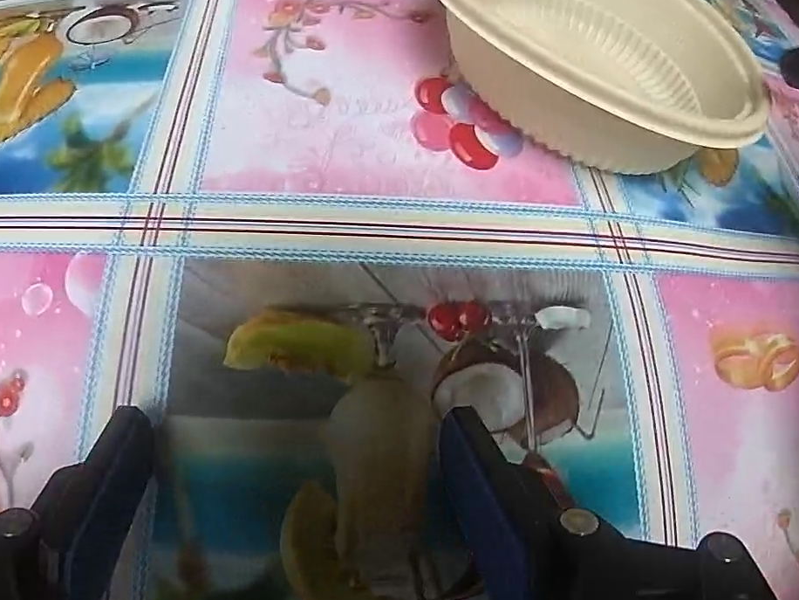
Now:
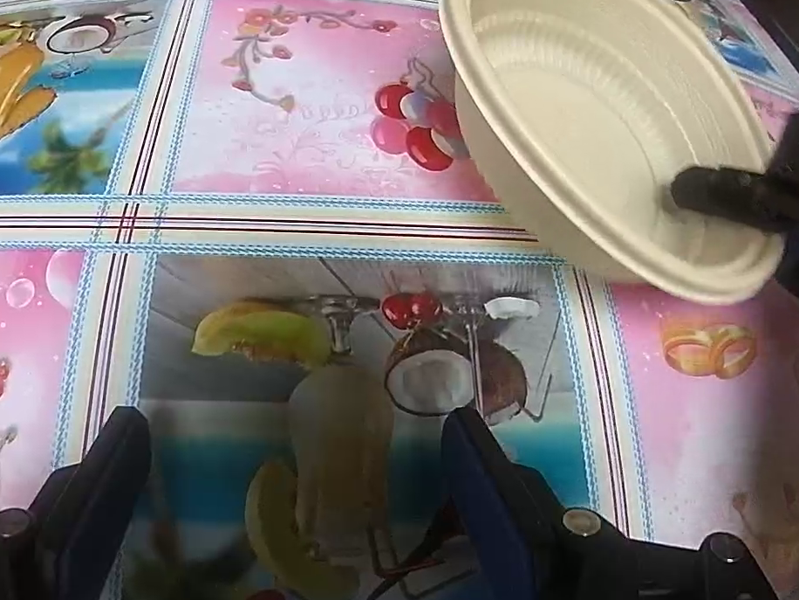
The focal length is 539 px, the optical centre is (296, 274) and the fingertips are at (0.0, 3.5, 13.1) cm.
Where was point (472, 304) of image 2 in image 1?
[522, 313]
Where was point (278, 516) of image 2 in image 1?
[315, 543]
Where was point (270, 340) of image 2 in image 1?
[308, 351]
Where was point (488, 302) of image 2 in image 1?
[538, 312]
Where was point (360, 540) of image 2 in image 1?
[403, 568]
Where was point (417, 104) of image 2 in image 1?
[459, 99]
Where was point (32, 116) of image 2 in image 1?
[51, 110]
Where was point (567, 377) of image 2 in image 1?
[619, 392]
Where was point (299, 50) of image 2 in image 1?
[333, 41]
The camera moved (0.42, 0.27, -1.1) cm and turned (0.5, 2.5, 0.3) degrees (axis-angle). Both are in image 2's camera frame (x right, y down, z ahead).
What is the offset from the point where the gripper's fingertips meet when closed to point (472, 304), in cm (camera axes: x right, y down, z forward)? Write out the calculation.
In image 1: (522, 313)
Lens distortion: too large to triangulate
Depth by eye ≈ 14.9 cm
Right of the camera ≈ 5.0 cm
Down from the camera ≈ 0.9 cm
From the fingertips = (right, down, depth) − fingertips = (5.0, 0.9, 14.9) − (0.0, 3.5, 13.1) = (5.0, -2.6, 1.8) cm
Between the fingers? no
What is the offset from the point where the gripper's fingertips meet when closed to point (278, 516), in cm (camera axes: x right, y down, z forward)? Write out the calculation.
In image 1: (315, 543)
Lens distortion: too large to triangulate
Depth by eye ≈ 11.7 cm
Right of the camera ≈ -0.4 cm
Down from the camera ≈ 5.7 cm
From the fingertips = (right, down, depth) − fingertips = (-0.4, 5.7, 11.7) − (0.0, 3.5, 13.1) = (-0.4, 2.2, -1.4) cm
Between the fingers? maybe
